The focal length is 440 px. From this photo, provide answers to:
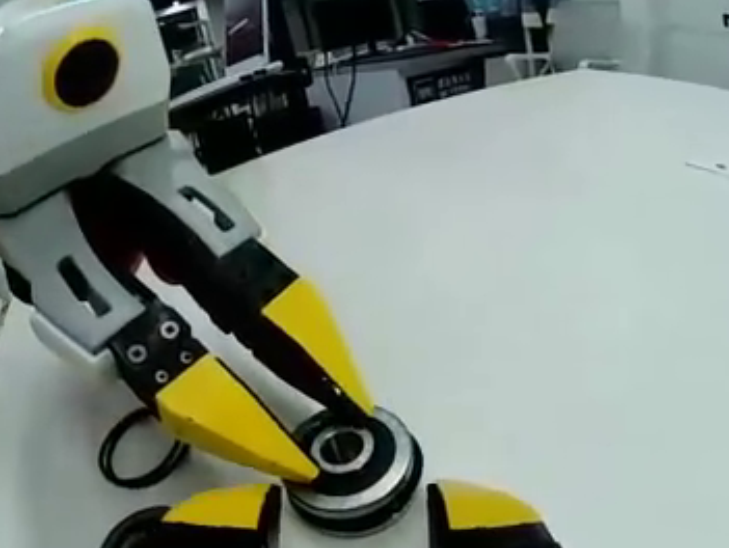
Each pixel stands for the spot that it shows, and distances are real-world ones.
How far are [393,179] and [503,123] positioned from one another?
0.218 metres

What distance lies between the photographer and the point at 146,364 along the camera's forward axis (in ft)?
0.353

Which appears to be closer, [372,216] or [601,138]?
[372,216]

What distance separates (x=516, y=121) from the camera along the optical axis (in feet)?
1.660

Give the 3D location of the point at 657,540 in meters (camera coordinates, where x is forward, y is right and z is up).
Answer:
(0.087, 0.085, -0.075)

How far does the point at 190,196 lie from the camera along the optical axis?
15.0 centimetres

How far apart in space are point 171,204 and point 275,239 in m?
0.175

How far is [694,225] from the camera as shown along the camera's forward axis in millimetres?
226

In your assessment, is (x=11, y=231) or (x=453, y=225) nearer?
(x=11, y=231)

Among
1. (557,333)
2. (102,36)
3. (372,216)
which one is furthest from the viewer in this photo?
(372,216)

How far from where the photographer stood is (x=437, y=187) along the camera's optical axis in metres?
0.349

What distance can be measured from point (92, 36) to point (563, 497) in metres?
0.197

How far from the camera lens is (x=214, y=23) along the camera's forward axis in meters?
4.107

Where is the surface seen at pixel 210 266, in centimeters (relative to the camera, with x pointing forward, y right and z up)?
(13.6, -4.9, 0.2)

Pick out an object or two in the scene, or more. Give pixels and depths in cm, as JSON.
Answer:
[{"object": "held wheel", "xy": [352, 466], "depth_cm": 11.7}]

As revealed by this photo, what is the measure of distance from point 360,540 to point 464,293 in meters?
0.133

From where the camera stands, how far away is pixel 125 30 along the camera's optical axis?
0.348ft

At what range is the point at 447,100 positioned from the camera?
0.680 meters
